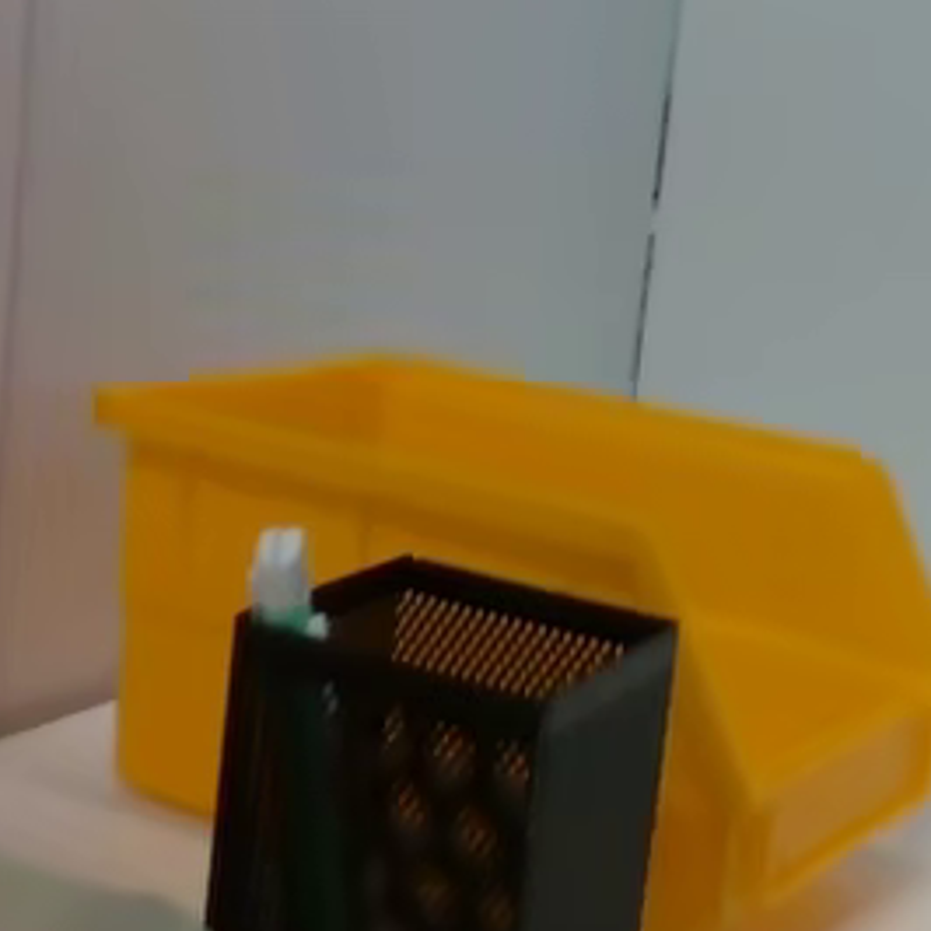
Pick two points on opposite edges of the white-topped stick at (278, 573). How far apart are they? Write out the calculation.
Physical span ≈ 1.8 cm
Edge pixels: (278, 530), (278, 621)
Span in the image = 621 − 530 = 91 px
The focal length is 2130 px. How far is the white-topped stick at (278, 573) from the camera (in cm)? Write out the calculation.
Depth = focal length × physical span ÷ span in the image = 2130 × 1.8 ÷ 91 = 42.1 cm
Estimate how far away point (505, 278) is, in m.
0.890
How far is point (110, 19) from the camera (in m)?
0.659
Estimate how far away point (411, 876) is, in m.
0.423
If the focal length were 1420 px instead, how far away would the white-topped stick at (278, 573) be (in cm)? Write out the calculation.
Depth = focal length × physical span ÷ span in the image = 1420 × 1.8 ÷ 91 = 28.1 cm
